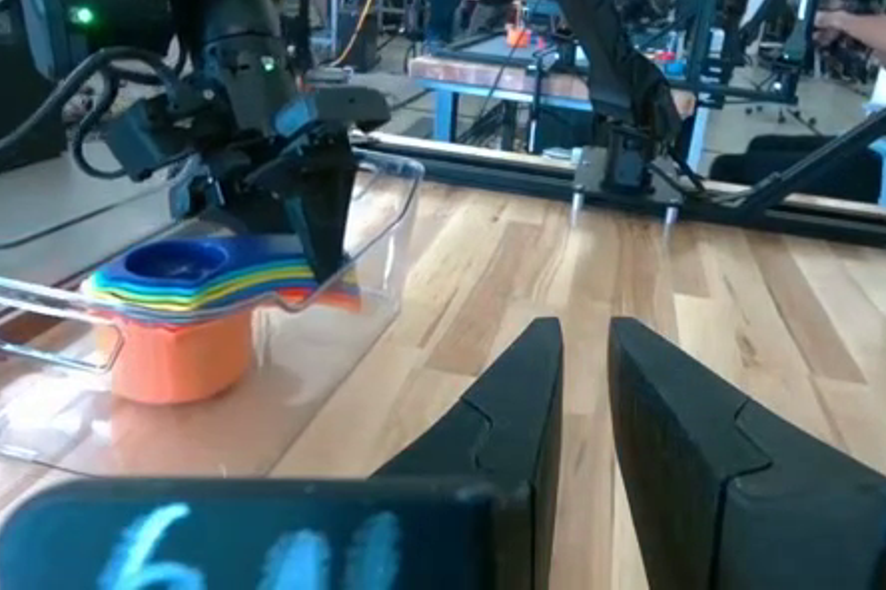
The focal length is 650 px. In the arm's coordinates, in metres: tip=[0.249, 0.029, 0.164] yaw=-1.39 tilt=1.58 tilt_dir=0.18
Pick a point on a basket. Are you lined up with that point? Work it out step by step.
Basket: at (98, 427)
Spot straight below the gripper: below the image
Error right in the image ≈ -0.222 m
Error up in the image ≈ 0.184 m
Image right, in the arm's axes = (cos(yaw), sin(yaw)) = (cos(-1.39), sin(-1.39)) = (0.180, -0.984)
Image up, in the arm's axes = (-sin(yaw), cos(yaw)) = (0.984, 0.180)
Move = error right × image right + error up × image up = -0.222 × (0.180, -0.984) + 0.184 × (0.984, 0.180) = (0.141, 0.252) m
Target = tip + move = (0.249, 0.029) + (0.141, 0.252) = (0.390, 0.281) m
Length of the move = √(0.141² + 0.252²) = 0.289 m
Lined up (within 0.02 m)? 0.289 ≥ 0.02, so no
